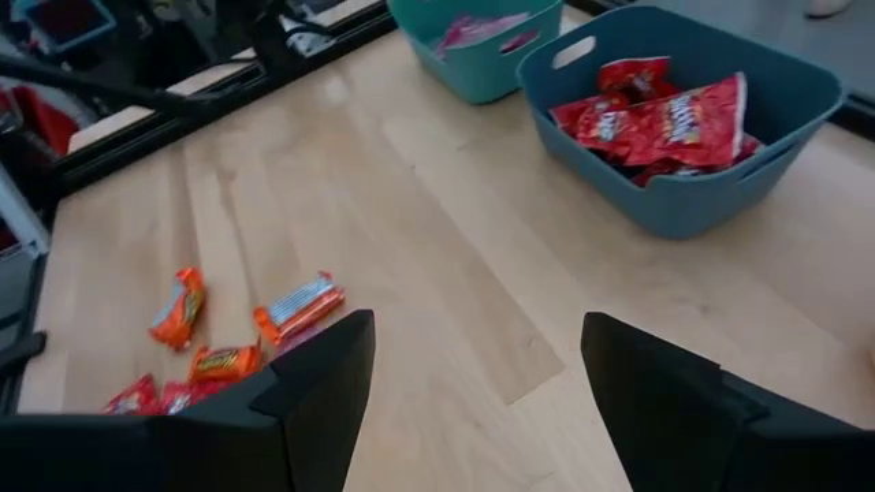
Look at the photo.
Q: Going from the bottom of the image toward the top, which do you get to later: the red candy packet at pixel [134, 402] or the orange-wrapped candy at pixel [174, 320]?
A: The orange-wrapped candy
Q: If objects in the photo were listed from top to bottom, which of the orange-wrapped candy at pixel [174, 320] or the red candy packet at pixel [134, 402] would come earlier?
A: The orange-wrapped candy
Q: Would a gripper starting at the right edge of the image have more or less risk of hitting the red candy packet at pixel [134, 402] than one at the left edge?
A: Less
